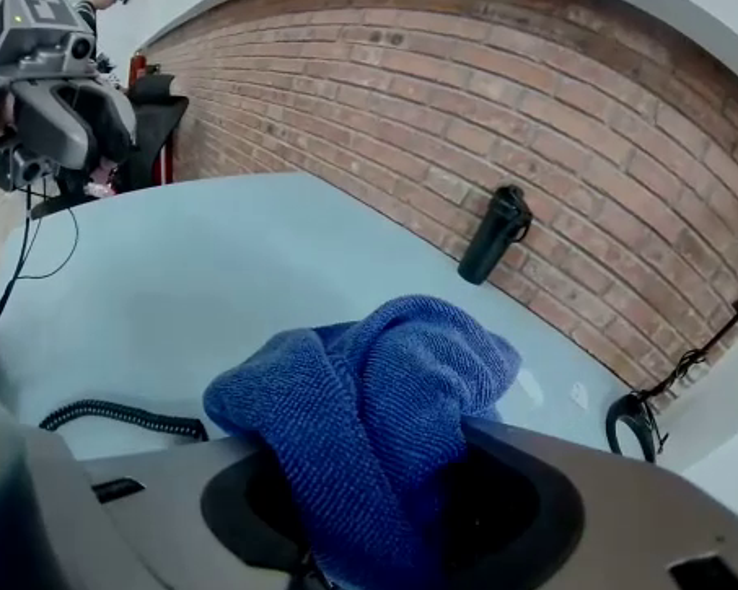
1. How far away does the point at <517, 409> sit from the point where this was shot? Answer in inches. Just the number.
11.0
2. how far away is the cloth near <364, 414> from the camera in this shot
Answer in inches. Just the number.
3.6
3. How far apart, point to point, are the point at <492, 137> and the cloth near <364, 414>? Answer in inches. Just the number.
21.9
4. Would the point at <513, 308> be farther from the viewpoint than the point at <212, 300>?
Yes.
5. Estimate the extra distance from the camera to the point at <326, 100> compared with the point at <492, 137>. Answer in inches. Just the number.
8.4
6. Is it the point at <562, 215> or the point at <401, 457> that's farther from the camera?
point at <562, 215>
